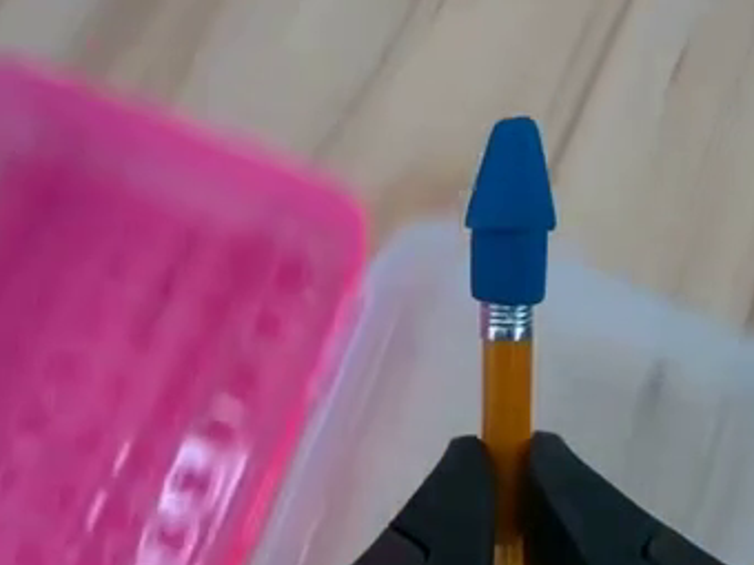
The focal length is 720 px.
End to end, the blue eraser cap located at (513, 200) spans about 24 millimetres.
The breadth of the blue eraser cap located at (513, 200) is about 11 millimetres.
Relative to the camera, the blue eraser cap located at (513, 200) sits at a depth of 92 millimetres.
